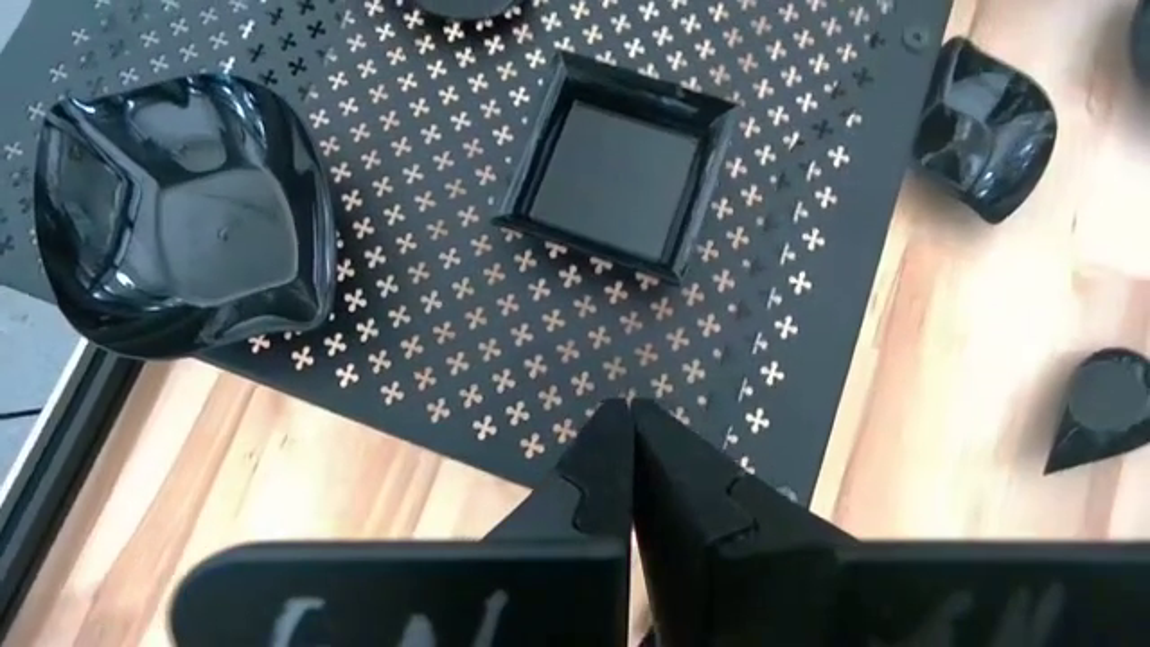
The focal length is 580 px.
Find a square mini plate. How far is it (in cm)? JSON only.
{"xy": [613, 182], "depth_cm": 18.9}
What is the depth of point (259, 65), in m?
0.209
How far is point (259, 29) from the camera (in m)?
0.212
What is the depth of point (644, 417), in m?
0.095
